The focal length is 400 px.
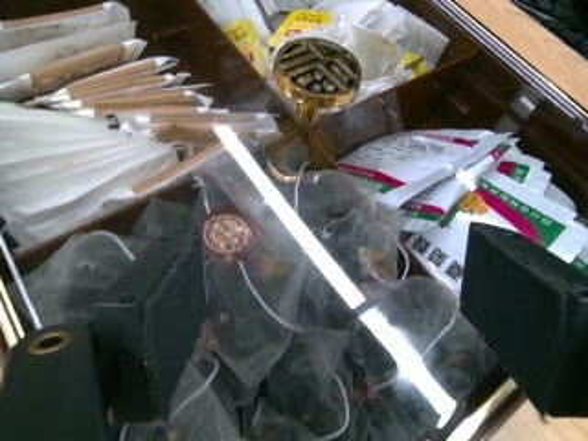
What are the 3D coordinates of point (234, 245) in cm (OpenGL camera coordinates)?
(-2.0, -0.8, -13.4)

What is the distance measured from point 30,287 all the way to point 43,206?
3.0 cm

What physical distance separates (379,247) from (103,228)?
0.321 ft

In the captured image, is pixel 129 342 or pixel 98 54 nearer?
pixel 129 342

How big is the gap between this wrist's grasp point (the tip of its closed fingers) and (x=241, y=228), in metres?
0.038

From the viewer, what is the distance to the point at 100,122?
0.519ft

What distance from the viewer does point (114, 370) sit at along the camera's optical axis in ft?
0.211

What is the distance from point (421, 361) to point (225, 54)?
166 mm

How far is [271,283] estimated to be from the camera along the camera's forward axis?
0.131 m

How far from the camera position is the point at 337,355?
12.6 centimetres

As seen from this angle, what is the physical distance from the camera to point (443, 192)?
0.562 ft

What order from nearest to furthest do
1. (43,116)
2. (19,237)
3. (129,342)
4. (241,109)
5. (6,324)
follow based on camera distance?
(129,342)
(6,324)
(19,237)
(43,116)
(241,109)

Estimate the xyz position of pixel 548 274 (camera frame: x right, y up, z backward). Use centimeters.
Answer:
(4.6, -1.0, -7.0)

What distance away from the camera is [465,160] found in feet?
0.596

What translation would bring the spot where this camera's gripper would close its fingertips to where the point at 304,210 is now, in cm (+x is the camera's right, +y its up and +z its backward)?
(-0.7, 1.0, -3.6)

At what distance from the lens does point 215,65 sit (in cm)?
21.2

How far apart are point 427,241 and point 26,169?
0.523ft

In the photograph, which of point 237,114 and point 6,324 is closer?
point 6,324

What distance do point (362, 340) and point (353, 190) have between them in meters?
0.057

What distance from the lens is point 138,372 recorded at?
6.5 centimetres

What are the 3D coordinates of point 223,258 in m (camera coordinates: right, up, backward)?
(-0.023, -0.012, -0.133)

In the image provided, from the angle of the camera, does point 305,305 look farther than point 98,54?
No

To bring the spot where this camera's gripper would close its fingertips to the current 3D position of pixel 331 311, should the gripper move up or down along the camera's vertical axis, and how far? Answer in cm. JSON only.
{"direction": "down", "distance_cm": 2.4}

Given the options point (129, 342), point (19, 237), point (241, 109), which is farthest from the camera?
point (241, 109)

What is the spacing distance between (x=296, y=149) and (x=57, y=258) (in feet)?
0.319

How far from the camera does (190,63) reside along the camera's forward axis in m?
0.245

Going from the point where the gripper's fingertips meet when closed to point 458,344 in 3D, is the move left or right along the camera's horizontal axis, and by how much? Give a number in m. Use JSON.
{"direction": "right", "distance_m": 0.046}
